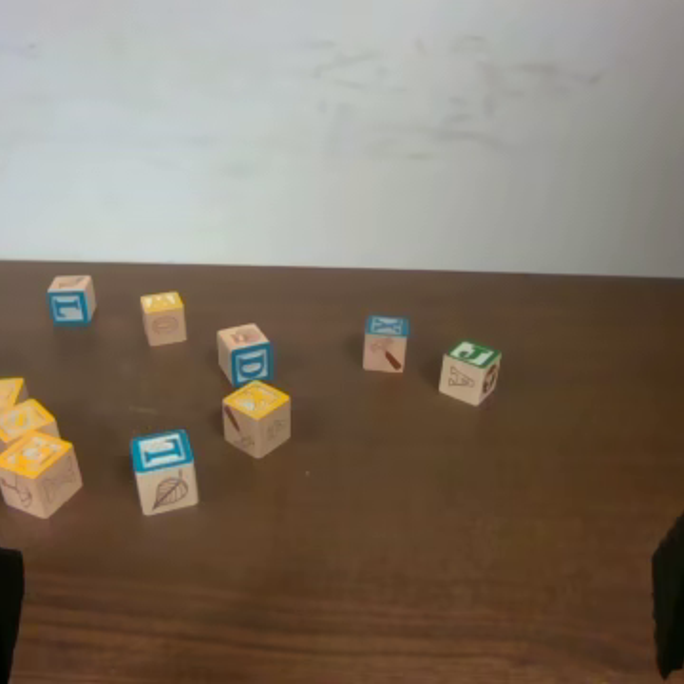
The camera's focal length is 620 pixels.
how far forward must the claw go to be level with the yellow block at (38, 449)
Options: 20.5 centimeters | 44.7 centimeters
20.5 centimeters
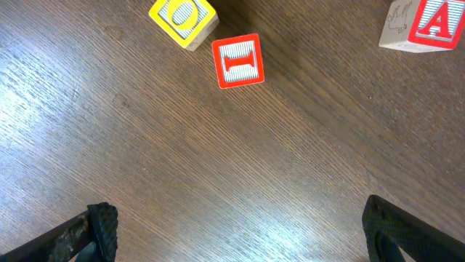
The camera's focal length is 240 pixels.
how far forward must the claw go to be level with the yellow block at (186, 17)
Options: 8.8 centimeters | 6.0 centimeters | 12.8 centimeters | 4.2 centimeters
8.8 centimeters
